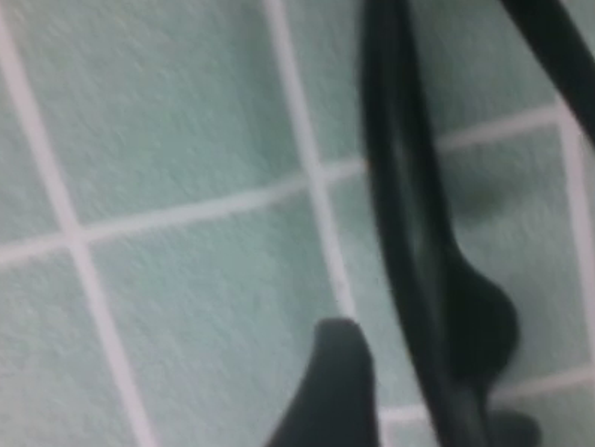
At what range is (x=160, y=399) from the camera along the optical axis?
0.507 ft

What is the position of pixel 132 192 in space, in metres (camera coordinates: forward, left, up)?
(0.140, 0.026, 0.005)

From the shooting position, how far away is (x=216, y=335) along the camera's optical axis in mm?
151

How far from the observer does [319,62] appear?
13.5 centimetres

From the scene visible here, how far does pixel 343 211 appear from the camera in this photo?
0.473ft

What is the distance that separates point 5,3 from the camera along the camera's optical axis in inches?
5.04

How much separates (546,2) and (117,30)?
63 mm

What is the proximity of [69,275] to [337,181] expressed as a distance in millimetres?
46

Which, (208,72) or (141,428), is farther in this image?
(141,428)

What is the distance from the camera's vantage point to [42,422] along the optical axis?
15.4 centimetres

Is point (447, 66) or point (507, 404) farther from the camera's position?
point (507, 404)

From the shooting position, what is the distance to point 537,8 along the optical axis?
134 millimetres

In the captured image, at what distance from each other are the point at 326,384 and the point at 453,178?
0.058 m

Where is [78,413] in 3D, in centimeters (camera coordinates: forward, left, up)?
(15.4, 3.8, -3.3)

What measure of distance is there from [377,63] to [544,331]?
0.181 ft

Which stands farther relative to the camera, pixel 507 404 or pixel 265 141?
pixel 507 404

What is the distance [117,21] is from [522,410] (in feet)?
0.312

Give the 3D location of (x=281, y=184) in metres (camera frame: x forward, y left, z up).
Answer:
(0.142, 0.002, 0.006)

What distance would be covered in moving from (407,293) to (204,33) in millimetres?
53

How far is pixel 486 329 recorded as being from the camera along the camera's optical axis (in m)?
0.150

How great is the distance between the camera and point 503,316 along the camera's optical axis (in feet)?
0.497
